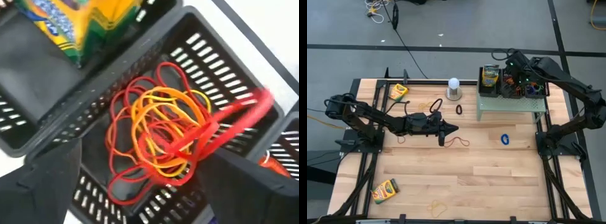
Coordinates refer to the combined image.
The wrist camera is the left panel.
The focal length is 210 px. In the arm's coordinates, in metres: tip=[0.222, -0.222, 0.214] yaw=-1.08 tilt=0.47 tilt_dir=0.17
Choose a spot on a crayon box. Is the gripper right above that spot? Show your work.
Crayon box: pixel (69, 22)
Spot straight below the gripper: (120, 139)
Error right in the picture ≈ -0.041 m
Error up in the picture ≈ 0.073 m
Picture right, in the arm's axes = (cos(yaw), sin(yaw)) = (cos(-1.08), sin(-1.08)) = (0.471, -0.882)
Picture up, in the arm's axes = (-sin(yaw), cos(yaw)) = (0.882, 0.471)
Move = error right × picture right + error up × picture up = -0.041 × (0.471, -0.882) + 0.073 × (0.882, 0.471) = (0.045, 0.071) m
Target = tip + move = (0.222, -0.222) + (0.045, 0.071) = (0.267, -0.151) m
Length of the move = √(0.045² + 0.071²) = 0.084 m
Lined up (within 0.02 m)? 0.084 ≥ 0.02, so no
